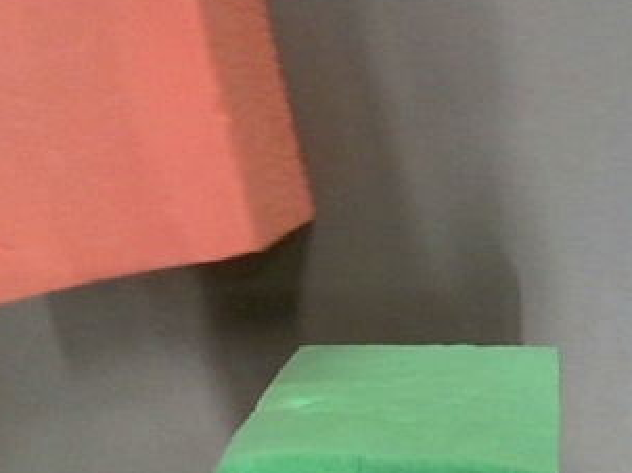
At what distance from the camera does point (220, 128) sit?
5.94 inches

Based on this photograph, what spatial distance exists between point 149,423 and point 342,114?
0.330ft

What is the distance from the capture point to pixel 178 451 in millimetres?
231

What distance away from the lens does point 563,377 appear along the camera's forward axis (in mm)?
201

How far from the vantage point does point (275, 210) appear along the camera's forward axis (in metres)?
0.174

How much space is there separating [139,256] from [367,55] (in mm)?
80

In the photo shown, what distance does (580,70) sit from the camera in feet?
0.618

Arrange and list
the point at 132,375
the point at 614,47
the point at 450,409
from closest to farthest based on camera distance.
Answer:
the point at 450,409
the point at 614,47
the point at 132,375

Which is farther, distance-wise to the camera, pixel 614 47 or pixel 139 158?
pixel 614 47

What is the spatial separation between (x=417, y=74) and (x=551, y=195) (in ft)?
0.147

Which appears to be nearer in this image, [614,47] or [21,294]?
[21,294]

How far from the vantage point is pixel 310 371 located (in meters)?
0.167

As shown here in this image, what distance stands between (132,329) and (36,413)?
38 millimetres

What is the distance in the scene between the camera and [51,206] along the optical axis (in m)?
0.159

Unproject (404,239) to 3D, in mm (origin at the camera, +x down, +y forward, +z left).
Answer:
(1, 206, -23)

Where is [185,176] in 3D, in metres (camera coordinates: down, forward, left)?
(-0.011, 0.153, 0.023)

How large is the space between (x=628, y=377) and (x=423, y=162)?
0.076 meters

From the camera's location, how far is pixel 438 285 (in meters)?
0.205

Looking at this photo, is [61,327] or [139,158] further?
[61,327]

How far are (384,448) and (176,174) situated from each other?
2.43 inches

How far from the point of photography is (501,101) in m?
0.195

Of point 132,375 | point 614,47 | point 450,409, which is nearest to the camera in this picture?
point 450,409

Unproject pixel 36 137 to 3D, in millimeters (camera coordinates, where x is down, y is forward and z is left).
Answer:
(-18, 158, 50)
